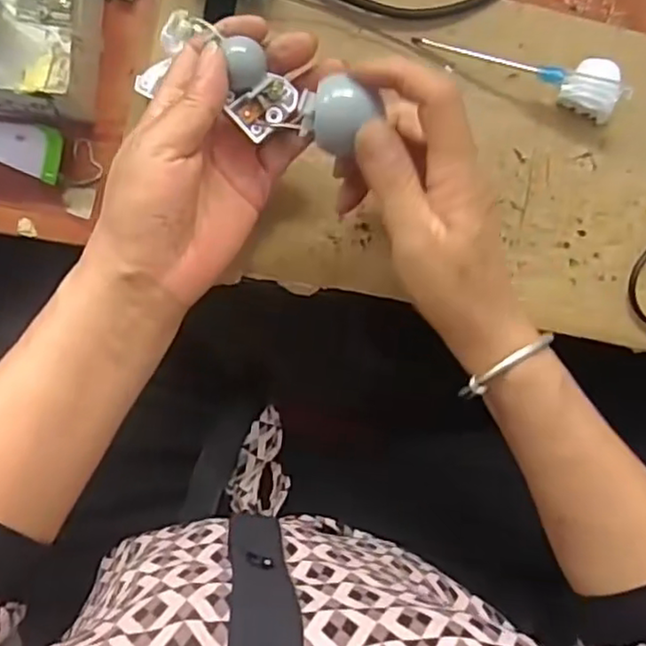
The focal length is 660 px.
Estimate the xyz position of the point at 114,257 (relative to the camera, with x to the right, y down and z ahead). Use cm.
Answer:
(-9.2, -2.9, 29.1)

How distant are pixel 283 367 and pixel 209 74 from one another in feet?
0.933

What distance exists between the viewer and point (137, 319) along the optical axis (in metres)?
0.302

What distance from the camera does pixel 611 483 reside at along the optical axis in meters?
0.314

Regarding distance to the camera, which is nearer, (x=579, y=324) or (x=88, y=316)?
(x=88, y=316)

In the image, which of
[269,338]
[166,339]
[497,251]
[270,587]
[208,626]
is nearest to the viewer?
[208,626]

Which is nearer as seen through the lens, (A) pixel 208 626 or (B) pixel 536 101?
(A) pixel 208 626

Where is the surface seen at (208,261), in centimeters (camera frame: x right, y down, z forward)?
(-5.5, -3.0, 31.2)

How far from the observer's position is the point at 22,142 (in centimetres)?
34.8

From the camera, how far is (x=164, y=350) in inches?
12.70

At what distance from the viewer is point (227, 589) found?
24.5cm

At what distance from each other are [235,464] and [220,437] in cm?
2.2

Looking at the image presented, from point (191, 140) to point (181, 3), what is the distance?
0.123 m

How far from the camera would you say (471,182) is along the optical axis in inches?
10.83

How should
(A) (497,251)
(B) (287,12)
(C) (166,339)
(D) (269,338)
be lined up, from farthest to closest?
1. (D) (269,338)
2. (B) (287,12)
3. (C) (166,339)
4. (A) (497,251)

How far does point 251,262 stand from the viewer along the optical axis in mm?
372

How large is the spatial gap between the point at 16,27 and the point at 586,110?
0.310 meters

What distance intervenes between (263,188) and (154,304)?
8.2 centimetres

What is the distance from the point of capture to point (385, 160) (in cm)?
27.6

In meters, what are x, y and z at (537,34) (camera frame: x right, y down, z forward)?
(0.128, -0.173, 0.380)

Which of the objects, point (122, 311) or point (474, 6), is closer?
point (122, 311)

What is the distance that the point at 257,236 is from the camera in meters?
0.372

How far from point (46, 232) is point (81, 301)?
0.093m
